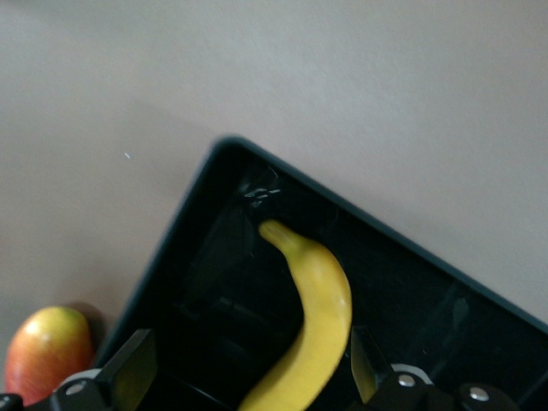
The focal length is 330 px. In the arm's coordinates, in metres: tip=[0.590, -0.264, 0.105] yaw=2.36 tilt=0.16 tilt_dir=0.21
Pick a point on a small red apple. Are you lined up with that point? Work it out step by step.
Small red apple: at (50, 348)
Going straight down, the gripper lands at: (276, 254)
Offset right in the image ≈ -0.178 m
Offset up in the image ≈ -0.064 m
Image right, in the arm's axes = (cos(yaw), sin(yaw)) = (cos(2.36), sin(2.36)) = (-0.710, 0.704)
Image up, in the arm's axes = (-sin(yaw), cos(yaw)) = (-0.704, -0.710)
Move = offset right × image right + offset up × image up = -0.178 × (-0.710, 0.704) + (-0.064) × (-0.704, -0.710) = (0.171, -0.080) m
New position = tip + move = (0.590, -0.264) + (0.171, -0.080) = (0.761, -0.344) m
Length of the move = √(0.171² + (-0.080)²) = 0.189 m
Lined up (within 0.02 m)? 0.189 ≥ 0.02, so no
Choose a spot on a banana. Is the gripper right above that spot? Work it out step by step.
Banana: at (292, 384)
Going straight down, the gripper lands at: (276, 254)
Offset right in the image ≈ 0.014 m
Offset up in the image ≈ -0.093 m
Image right, in the arm's axes = (cos(yaw), sin(yaw)) = (cos(2.36), sin(2.36)) = (-0.710, 0.704)
Image up, in the arm's axes = (-sin(yaw), cos(yaw)) = (-0.704, -0.710)
Move = offset right × image right + offset up × image up = 0.014 × (-0.710, 0.704) + (-0.093) × (-0.704, -0.710) = (0.056, 0.076) m
New position = tip + move = (0.590, -0.264) + (0.056, 0.076) = (0.646, -0.188) m
Length of the move = √(0.056² + 0.076²) = 0.094 m
Lined up (within 0.02 m)? 0.094 ≥ 0.02, so no
